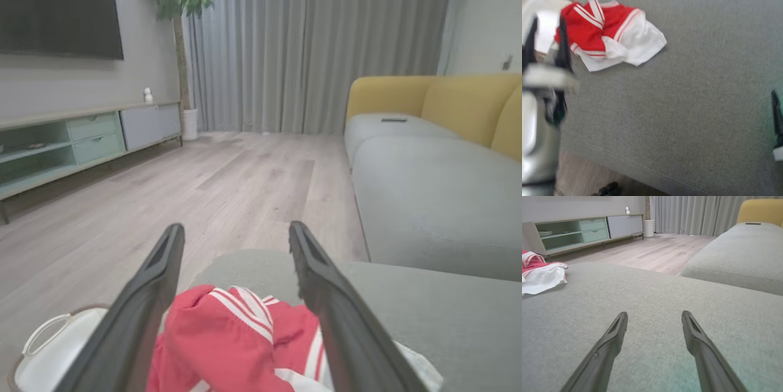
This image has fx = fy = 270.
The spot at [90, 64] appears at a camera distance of 210 cm.
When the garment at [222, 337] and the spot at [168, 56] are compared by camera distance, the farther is the spot at [168, 56].
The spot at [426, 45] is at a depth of 315 cm.
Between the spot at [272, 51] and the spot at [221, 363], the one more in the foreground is the spot at [221, 363].
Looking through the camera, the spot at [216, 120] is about 396 cm away.
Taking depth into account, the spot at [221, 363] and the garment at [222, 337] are 2 cm apart.
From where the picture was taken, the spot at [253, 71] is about 361 cm away.
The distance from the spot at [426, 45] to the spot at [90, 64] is 348 cm.
